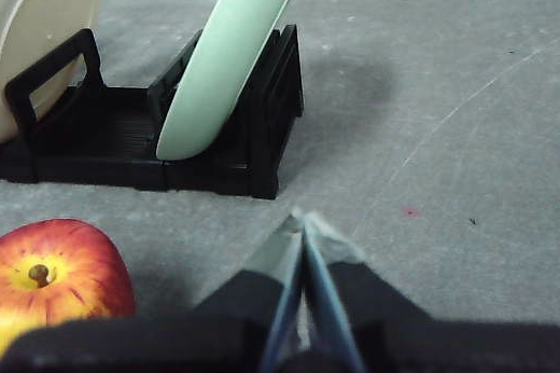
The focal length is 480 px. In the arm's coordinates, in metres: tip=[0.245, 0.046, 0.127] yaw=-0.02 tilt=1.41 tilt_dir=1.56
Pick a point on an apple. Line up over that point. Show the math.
Apple: at (53, 272)
Spot straight below the gripper: below the picture
Error right in the picture ~ -0.108 m
Error up in the picture ~ 0.047 m
Picture right, in the arm's axes = (cos(yaw), sin(yaw)) = (cos(-0.02), sin(-0.02)) = (1.000, -0.020)
Picture up, in the arm's axes = (-sin(yaw), cos(yaw)) = (0.020, 1.000)
Move = error right * picture right + error up * picture up = -0.108 * (1.000, -0.020) + 0.047 * (0.020, 1.000) = (-0.107, 0.049) m
Goal = tip + move = (0.245, 0.046) + (-0.107, 0.049) = (0.138, 0.095) m
Length of the move = sqrt((-0.107)**2 + 0.049**2) = 0.118 m
Lined up already (within 0.02 m)? 0.118 >= 0.02, so no
